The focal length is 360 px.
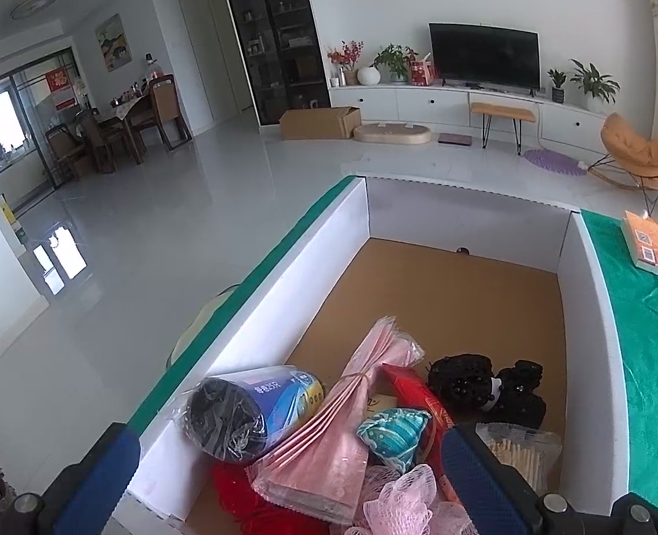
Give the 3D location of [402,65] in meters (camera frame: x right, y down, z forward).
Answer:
(0.638, -1.693, 2.594)

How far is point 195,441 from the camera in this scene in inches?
8.62

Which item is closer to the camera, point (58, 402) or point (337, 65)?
point (58, 402)

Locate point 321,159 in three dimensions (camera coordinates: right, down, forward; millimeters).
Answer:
(-41, -772, 2483)

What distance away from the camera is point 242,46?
2.917m

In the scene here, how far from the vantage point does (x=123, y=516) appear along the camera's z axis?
15.2cm

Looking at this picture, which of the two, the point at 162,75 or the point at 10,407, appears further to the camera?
the point at 162,75

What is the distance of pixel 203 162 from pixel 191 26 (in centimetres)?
222.8

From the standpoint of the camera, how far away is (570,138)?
218.3 cm

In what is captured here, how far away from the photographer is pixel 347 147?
2650 millimetres

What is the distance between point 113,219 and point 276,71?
77.31 inches

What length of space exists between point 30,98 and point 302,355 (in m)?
5.586

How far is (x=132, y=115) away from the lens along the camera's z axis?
10.962 ft

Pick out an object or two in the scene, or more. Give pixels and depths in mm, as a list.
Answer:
- teal pouch (393, 432): 226 mm
- white cardboard box (318, 226): 395 mm
- pink packet (341, 435): 233 mm
- bag roll (254, 412): 208 mm

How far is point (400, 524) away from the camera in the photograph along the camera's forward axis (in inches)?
6.28

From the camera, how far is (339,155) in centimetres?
250.7

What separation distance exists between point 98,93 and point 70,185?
1.492 meters

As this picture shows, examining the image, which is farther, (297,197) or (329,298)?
(297,197)
